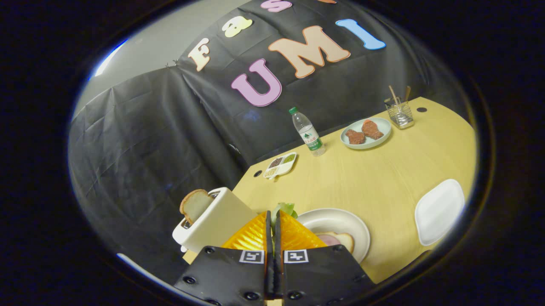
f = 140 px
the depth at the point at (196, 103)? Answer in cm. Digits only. 94.0
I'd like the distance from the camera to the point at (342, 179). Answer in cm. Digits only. 37.9
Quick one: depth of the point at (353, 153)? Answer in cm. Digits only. 44.6
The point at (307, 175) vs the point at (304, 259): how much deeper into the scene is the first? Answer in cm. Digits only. 44.1
